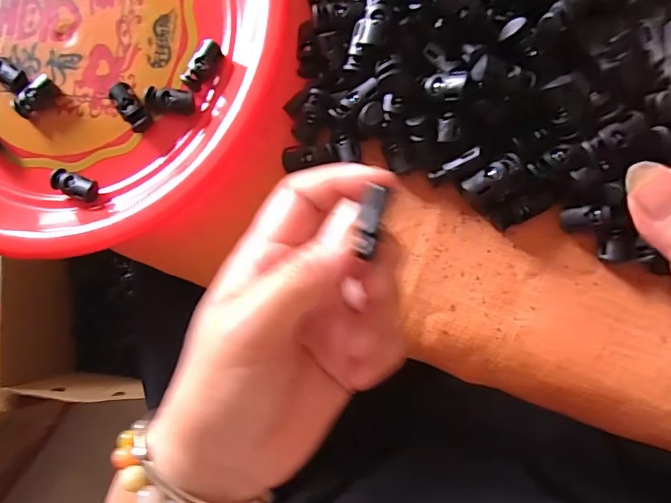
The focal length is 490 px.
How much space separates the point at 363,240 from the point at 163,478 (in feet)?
0.393

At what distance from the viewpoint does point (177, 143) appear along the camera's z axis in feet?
0.900

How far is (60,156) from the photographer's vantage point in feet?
0.903

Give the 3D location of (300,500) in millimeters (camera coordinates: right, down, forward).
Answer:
(-22, 157, 293)

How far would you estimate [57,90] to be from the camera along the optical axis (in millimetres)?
276

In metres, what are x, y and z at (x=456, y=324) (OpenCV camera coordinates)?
(0.061, 0.039, 0.258)

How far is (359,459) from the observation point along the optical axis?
0.322 metres

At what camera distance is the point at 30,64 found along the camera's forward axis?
0.279 metres

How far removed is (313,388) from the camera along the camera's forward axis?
194 millimetres

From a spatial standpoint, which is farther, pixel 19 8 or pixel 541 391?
pixel 19 8

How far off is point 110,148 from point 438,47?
0.607 ft

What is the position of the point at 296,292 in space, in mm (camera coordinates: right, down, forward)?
(-14, 15, 170)

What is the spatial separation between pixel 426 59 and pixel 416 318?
12.9 cm

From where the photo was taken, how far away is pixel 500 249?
0.263 meters

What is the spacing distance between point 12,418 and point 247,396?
611 millimetres

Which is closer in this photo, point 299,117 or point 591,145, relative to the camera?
point 591,145

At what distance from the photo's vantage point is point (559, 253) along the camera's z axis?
0.260m

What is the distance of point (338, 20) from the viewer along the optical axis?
0.261m

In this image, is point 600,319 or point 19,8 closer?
point 600,319

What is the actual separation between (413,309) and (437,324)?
0.014 m

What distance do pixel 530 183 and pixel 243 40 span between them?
169 mm
